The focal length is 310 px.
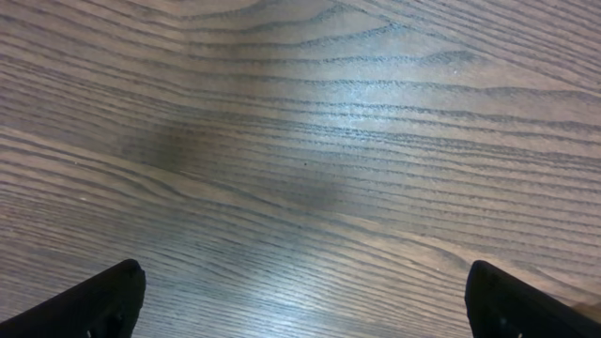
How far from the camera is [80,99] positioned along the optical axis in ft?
0.58

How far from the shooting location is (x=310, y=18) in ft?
0.57

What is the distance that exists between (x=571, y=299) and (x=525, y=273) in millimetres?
45

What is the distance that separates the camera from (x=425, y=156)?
195mm

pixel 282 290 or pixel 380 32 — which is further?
pixel 282 290

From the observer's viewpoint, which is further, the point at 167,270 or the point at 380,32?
the point at 167,270

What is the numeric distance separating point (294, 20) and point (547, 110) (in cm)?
17.0

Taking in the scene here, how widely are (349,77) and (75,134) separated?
16.7 centimetres

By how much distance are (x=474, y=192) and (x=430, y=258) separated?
0.178 feet

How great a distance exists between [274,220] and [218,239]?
0.04 meters

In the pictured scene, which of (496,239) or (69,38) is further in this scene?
(496,239)

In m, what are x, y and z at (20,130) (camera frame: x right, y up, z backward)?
(-0.166, 0.023, -0.178)

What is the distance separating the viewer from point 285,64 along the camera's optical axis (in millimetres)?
179

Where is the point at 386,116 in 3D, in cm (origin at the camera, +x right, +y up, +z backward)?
(5.2, 3.3, -18.9)

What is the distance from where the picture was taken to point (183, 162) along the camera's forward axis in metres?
0.19

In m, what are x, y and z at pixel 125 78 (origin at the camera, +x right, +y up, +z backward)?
(-0.102, 0.053, -0.175)

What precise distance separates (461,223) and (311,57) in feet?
0.49

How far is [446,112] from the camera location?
0.624 ft

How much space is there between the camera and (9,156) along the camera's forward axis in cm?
18.0

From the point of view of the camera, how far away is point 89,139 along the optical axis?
18.1cm

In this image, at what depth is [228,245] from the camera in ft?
0.66
